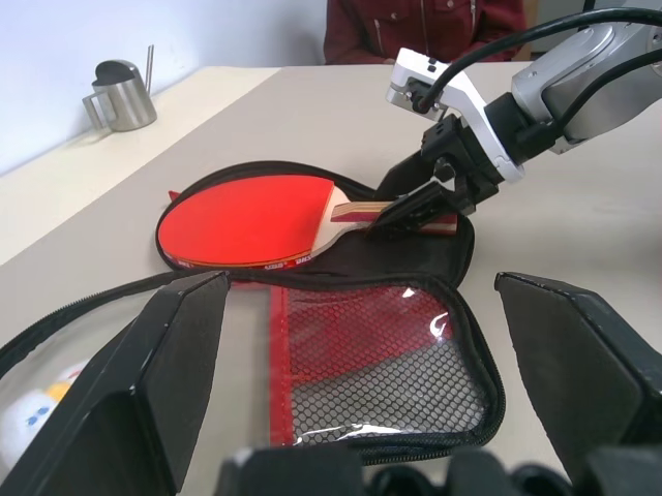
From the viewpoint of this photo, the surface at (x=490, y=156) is 26.0 centimeters away.
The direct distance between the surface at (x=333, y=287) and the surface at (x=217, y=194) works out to 19.1 centimeters.
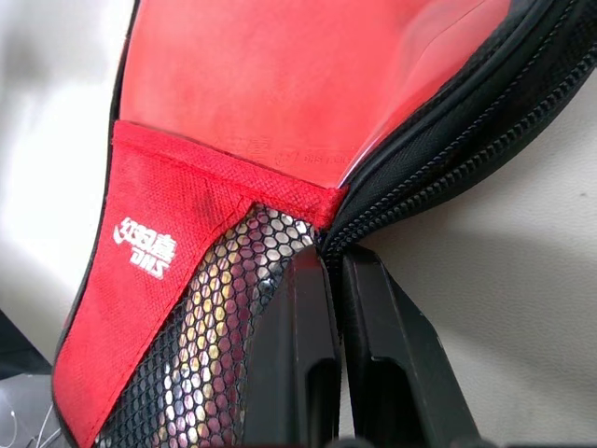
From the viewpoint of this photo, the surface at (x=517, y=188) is 9.6 centimeters away.
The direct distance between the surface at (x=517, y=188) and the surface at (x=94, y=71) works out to 23.4 centimeters.
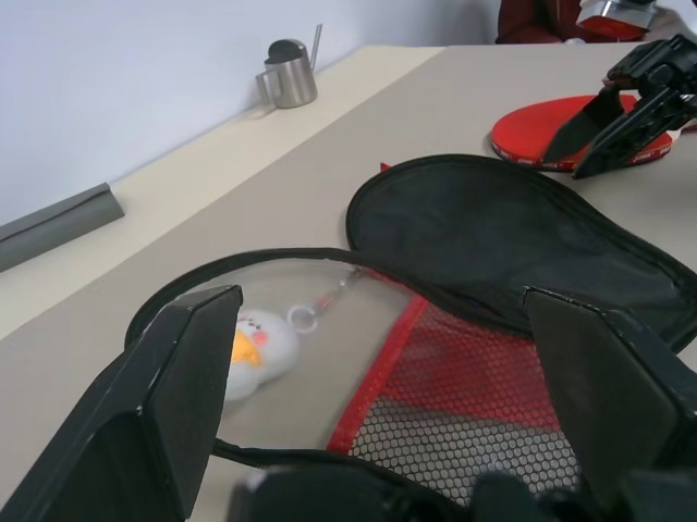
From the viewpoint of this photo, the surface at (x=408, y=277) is 31.0 centimeters away.
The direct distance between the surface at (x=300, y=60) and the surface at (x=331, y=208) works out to 40.4 centimeters.
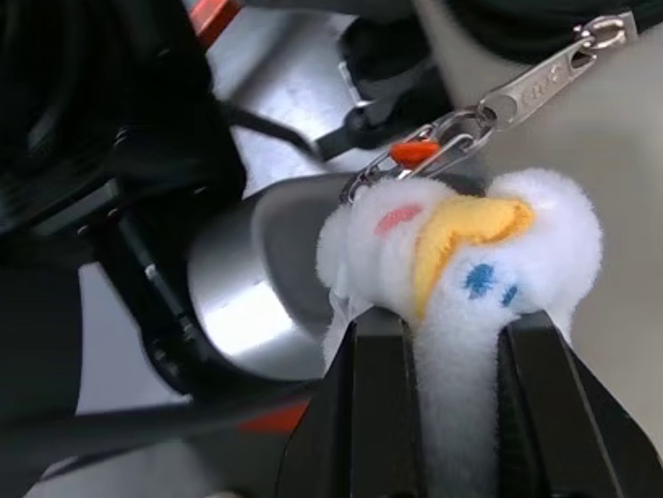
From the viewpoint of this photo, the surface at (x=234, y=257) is 25.7 centimeters away.
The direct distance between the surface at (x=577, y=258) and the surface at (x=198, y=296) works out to 19.8 centimeters.
